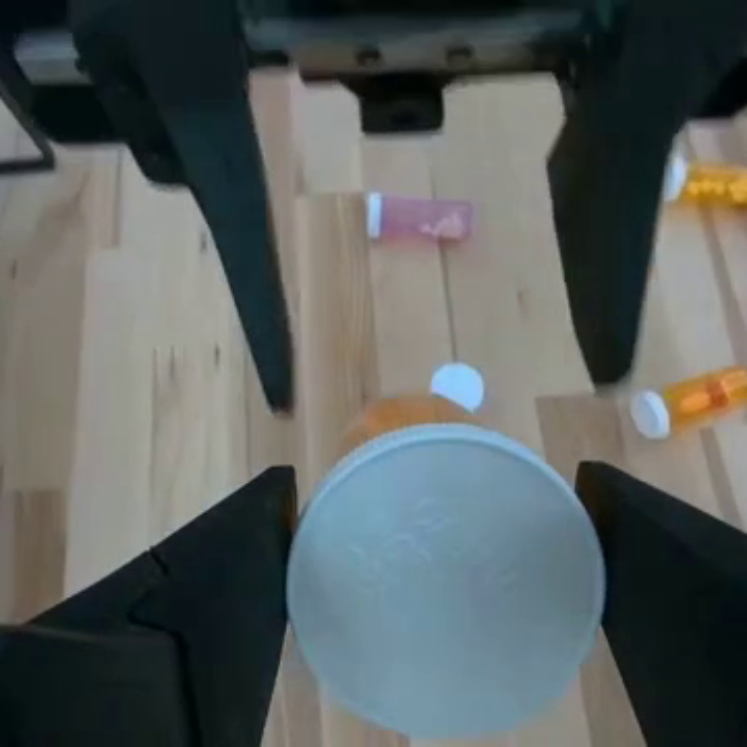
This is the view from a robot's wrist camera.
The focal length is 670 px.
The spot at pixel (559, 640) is 269 millimeters above the table.
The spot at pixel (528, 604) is 271 millimeters above the table.
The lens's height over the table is 369 millimeters.
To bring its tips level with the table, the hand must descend 260 millimeters.
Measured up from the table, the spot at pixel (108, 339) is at 0 millimeters.
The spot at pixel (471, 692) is 265 millimeters above the table.
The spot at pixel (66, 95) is 239 millimeters above the table.
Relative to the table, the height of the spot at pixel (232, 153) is 264 millimeters.
